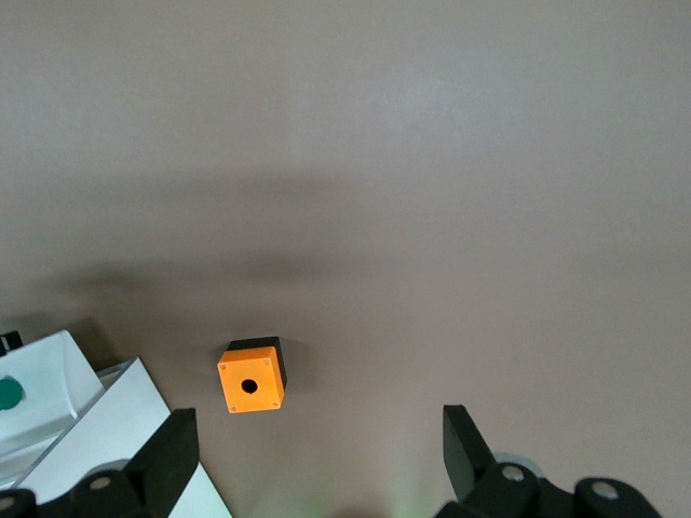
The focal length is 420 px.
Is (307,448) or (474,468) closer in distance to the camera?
(474,468)

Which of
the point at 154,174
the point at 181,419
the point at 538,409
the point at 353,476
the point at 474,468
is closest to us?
the point at 474,468

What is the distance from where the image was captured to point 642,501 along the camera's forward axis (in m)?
0.093

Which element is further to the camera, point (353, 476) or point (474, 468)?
point (353, 476)

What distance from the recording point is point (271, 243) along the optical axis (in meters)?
0.556

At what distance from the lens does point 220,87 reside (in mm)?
503

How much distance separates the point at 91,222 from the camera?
55.1cm

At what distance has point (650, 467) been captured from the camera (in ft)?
2.123

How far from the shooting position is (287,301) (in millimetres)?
579

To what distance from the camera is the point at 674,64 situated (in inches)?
19.15

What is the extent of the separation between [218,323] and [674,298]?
2.073 feet

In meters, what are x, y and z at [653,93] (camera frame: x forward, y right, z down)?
(0.496, 0.366, -0.201)

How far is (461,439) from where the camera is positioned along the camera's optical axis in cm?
12.3

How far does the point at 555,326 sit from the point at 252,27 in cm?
55.2

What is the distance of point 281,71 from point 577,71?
35.1cm

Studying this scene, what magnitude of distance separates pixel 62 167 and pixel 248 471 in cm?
51.7

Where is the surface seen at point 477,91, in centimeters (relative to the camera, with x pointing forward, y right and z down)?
(49.9, 15.6, -20.4)
